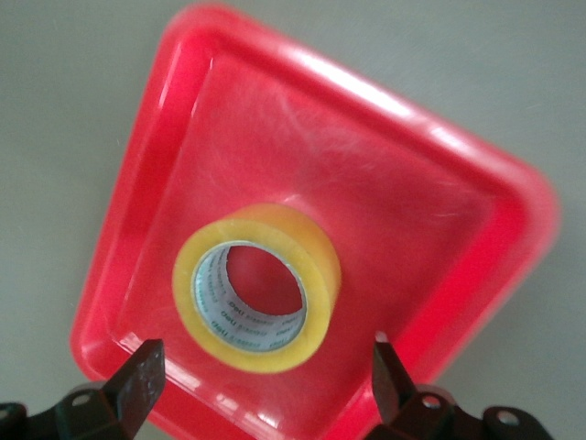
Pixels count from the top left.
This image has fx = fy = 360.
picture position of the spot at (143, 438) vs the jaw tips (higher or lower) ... Lower
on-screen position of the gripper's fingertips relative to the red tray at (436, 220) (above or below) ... Below
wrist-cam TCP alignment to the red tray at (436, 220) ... Right by 4.2 in, up by 2.0 in
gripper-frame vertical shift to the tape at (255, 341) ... Down by 1.5 in
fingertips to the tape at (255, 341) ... 3.9 in
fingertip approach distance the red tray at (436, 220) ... 3.1 in
